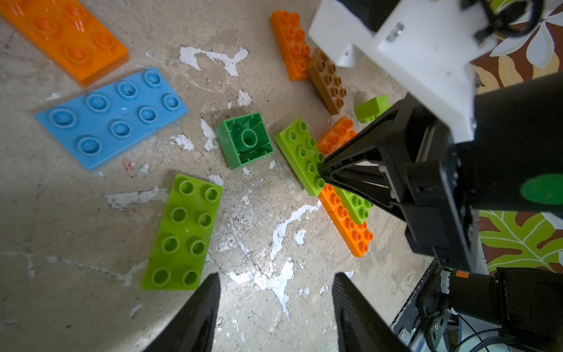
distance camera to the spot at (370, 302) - 23.4 cm
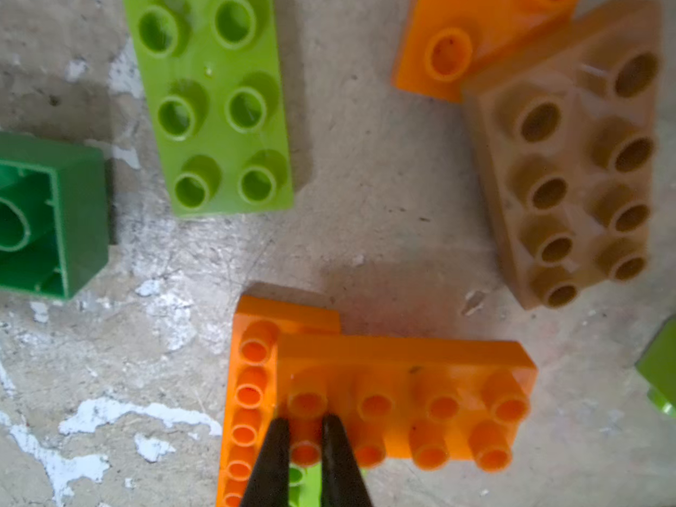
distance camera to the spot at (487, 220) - 10.7 cm
